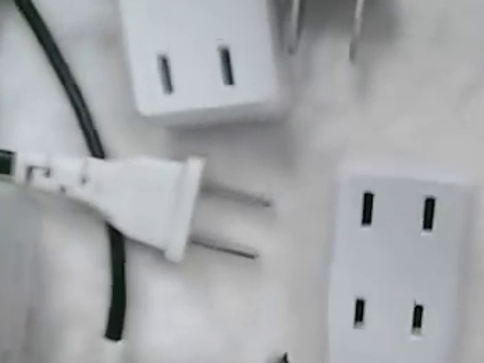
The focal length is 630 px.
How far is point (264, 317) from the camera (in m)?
0.144
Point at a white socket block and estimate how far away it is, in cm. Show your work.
Location: (392, 278)
Edge pixels: (329, 280), (462, 292)
Size in pixels = √((462 − 329)² + (292 − 280)²) = 134 px
Physical size ≈ 2.8 cm
Depth = focal length × physical size ÷ size in pixels = 630 × 2.8 ÷ 134 = 13.2 cm
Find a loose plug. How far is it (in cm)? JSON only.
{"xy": [139, 198], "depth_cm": 12.9}
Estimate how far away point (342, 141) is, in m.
0.130
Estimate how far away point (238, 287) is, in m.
0.142
